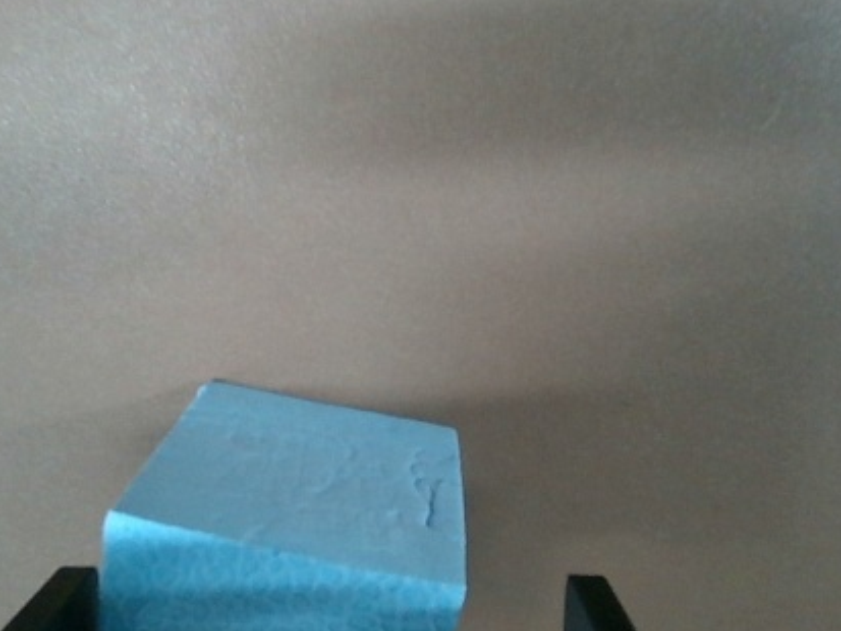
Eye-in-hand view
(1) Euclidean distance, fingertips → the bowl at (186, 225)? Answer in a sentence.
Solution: This image doesn't seem to have a bowl in it.
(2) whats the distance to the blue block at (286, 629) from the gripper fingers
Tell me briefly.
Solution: 1.3 in, roughly.
